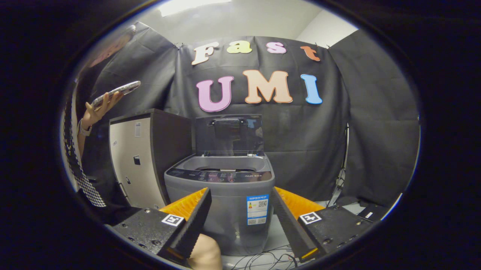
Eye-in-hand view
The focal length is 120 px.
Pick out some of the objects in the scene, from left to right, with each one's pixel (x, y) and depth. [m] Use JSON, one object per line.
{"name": "pink letter U", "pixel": [206, 104], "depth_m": 0.843}
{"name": "gray washing machine", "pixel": [229, 159], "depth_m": 0.615}
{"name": "black curtain", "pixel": [304, 142], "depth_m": 0.810}
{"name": "blue letter I", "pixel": [313, 98], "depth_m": 0.784}

